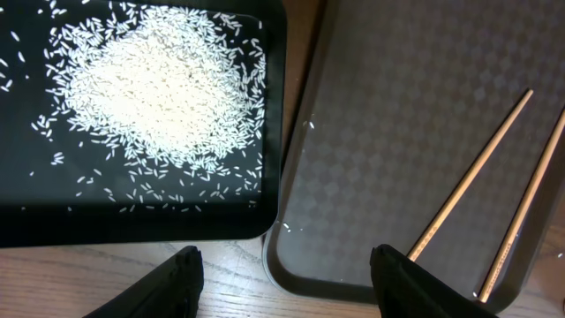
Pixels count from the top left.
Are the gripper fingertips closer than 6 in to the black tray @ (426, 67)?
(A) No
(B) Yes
(A)
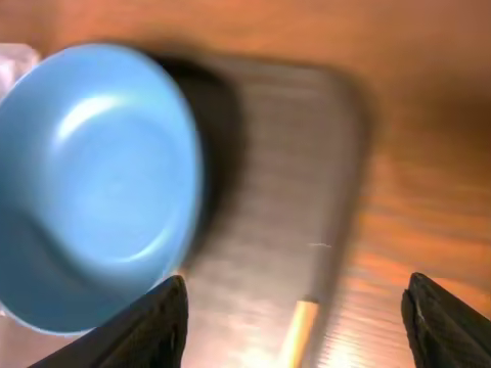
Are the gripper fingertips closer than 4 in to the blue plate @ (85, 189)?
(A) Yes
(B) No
(B)
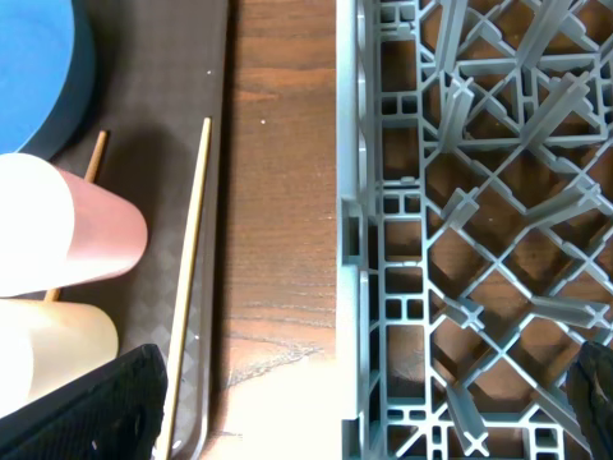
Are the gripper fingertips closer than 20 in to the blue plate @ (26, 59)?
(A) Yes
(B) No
(A)
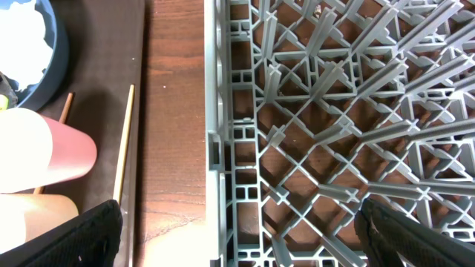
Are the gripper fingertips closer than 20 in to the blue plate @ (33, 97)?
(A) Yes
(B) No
(A)
